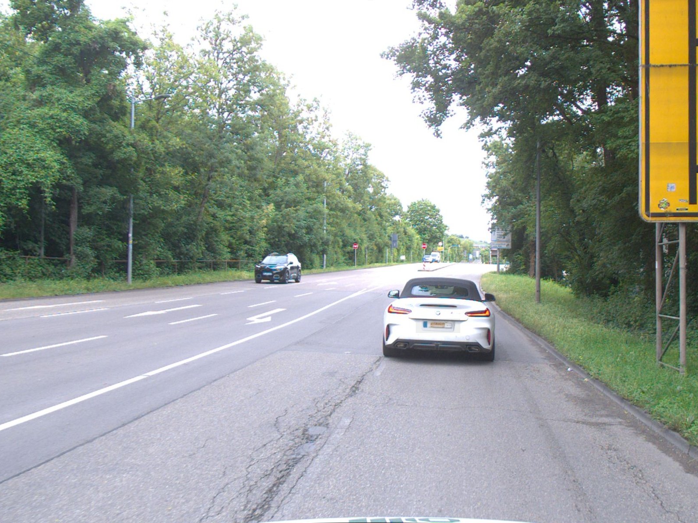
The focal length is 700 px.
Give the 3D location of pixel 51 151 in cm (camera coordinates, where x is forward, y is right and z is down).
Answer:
(2390, -1000, -354)

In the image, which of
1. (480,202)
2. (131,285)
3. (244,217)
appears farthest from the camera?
(480,202)

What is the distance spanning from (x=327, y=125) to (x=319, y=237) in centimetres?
1386

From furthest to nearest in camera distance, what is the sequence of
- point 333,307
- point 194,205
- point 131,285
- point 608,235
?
1. point 194,205
2. point 131,285
3. point 333,307
4. point 608,235

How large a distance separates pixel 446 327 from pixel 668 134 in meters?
4.04

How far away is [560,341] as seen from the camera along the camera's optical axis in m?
12.8

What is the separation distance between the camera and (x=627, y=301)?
1702cm

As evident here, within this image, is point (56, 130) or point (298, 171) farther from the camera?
point (298, 171)

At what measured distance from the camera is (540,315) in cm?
1679

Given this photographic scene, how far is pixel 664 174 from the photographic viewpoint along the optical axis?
926cm

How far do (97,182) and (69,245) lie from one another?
2.93m

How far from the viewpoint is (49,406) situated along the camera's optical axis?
7.28 m

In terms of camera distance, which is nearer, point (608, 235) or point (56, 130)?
point (608, 235)

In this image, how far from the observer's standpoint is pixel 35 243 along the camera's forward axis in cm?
2688

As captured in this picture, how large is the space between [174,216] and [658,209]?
2763cm

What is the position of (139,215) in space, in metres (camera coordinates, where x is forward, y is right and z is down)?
(31.40, -9.24, -1.94)

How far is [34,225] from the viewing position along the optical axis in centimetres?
2613

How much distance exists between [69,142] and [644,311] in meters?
20.8

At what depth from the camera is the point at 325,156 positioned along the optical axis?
6696cm

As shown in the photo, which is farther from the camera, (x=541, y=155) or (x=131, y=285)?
(x=131, y=285)

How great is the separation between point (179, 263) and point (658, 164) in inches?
1236

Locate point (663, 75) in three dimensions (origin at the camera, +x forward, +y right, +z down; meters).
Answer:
(9.30, 4.21, -2.38)

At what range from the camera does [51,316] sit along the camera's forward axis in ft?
56.6
